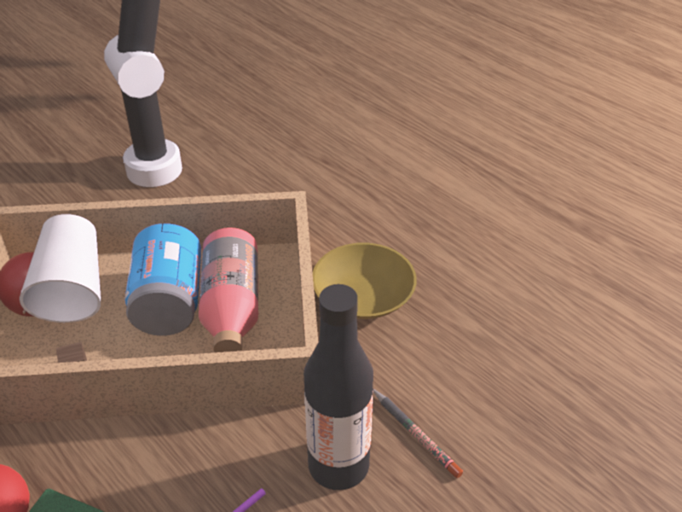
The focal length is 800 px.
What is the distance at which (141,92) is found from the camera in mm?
1000

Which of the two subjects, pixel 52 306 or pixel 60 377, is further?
pixel 52 306

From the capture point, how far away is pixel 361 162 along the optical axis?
1139 mm

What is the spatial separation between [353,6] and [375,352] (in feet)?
2.765

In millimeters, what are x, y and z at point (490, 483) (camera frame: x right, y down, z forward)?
(143, 217, 763)

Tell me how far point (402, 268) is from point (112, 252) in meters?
0.361

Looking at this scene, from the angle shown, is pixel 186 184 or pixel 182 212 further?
pixel 186 184

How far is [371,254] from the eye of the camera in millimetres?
969

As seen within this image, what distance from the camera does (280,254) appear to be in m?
0.993

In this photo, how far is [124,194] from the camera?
3.558 feet

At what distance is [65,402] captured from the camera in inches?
31.32

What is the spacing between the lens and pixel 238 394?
81.1cm

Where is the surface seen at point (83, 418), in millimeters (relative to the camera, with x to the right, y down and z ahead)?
(-263, 166, 816)

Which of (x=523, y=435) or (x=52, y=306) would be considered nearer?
(x=523, y=435)

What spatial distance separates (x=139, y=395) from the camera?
2.619ft

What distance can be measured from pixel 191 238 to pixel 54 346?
191 millimetres

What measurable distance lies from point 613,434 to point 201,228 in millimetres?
524

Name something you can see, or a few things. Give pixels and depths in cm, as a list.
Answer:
- jar (164, 280): 85.4 cm
- bottle (338, 395): 66.1 cm
- pen (419, 435): 79.1 cm
